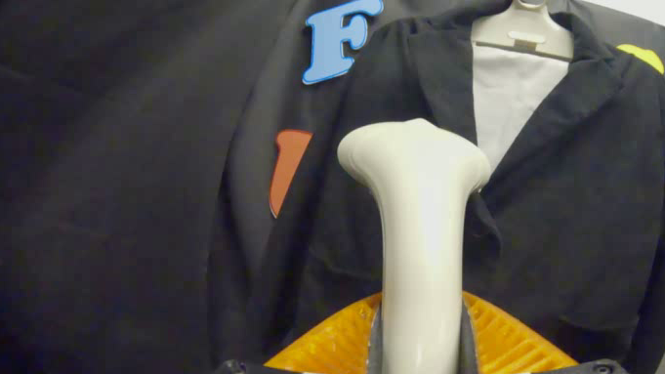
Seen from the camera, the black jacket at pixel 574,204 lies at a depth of 21.0cm.
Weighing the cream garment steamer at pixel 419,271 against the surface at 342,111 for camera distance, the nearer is the cream garment steamer at pixel 419,271.
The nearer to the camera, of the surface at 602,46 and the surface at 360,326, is the surface at 360,326.
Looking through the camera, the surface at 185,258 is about 74.4cm away.
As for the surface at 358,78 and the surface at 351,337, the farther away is the surface at 358,78.
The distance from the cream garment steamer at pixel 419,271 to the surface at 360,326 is 3.5cm.
